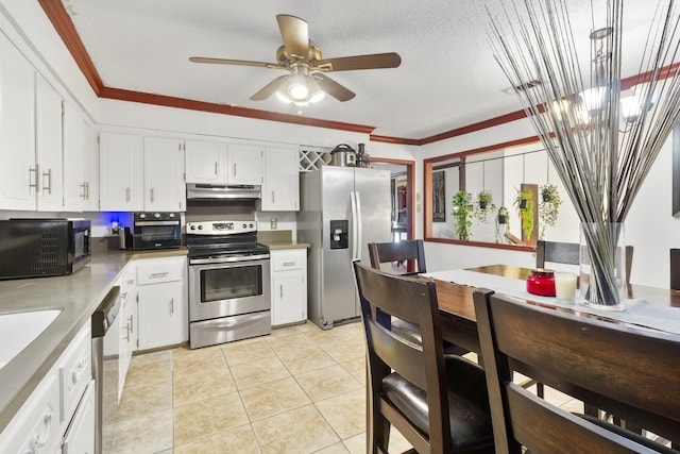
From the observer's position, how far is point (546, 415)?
59cm

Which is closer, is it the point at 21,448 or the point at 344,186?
the point at 21,448

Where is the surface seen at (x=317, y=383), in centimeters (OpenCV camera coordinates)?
(-17, 116, 239)

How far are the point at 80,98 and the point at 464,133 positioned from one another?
157 inches

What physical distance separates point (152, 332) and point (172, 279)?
0.49m

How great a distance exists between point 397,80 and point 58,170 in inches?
101

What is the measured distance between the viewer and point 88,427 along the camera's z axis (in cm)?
122

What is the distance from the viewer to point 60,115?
204 cm

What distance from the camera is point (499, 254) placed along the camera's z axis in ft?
12.4

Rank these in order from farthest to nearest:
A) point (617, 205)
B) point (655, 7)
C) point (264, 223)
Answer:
point (264, 223) → point (655, 7) → point (617, 205)

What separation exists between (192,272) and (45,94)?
167 cm

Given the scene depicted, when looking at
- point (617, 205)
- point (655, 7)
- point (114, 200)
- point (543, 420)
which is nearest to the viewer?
point (543, 420)

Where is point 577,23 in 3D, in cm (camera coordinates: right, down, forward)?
(148, -127, 201)

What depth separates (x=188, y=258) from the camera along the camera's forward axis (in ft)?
9.86

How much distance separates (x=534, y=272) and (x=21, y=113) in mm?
2582

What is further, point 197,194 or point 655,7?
point 197,194

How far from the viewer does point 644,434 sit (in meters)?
1.67

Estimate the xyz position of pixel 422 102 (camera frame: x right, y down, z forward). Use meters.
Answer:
(0.86, -1.30, 3.36)

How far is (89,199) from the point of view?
108 inches

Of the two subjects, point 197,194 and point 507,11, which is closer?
point 507,11

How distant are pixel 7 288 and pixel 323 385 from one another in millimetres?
1892

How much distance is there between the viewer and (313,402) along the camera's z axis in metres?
2.15

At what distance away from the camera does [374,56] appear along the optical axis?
1929mm
